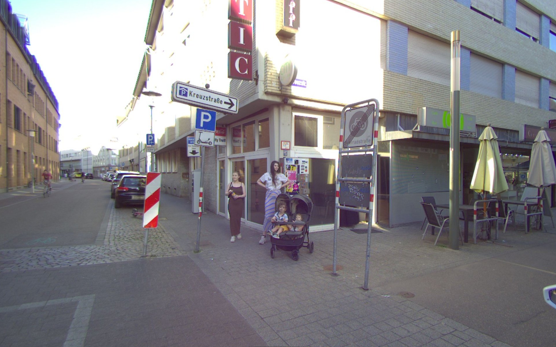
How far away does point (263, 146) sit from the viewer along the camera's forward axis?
298 inches

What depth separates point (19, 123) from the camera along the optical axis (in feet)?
89.9

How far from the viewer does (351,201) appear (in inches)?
163

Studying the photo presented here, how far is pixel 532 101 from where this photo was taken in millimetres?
13038

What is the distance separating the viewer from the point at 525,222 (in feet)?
27.8

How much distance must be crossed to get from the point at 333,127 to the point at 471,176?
4406 millimetres

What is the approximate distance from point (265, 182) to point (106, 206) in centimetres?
949

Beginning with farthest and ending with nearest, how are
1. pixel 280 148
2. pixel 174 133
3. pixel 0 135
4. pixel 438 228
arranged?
pixel 0 135, pixel 174 133, pixel 438 228, pixel 280 148

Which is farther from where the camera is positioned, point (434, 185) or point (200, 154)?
point (200, 154)

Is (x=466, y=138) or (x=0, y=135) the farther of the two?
(x=0, y=135)

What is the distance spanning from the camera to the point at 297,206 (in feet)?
18.8

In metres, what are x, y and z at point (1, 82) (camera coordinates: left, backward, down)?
(21.34, -22.23, -6.77)

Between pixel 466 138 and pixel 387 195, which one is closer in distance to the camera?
pixel 387 195

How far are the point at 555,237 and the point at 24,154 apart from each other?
39.7 meters

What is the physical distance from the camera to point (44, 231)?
7068mm

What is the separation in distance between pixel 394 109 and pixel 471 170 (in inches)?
102

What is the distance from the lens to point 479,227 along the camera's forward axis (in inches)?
266

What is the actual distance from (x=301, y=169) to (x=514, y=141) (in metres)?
8.83

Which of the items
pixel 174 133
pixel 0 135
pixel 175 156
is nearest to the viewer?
pixel 174 133

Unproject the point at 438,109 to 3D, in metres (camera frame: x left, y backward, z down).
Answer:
(-4.60, -8.16, -1.76)

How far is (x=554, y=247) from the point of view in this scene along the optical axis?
5982 millimetres

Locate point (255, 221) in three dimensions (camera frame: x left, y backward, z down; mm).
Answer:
(615, -7775, 1253)

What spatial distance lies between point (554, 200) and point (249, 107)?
59.3 feet
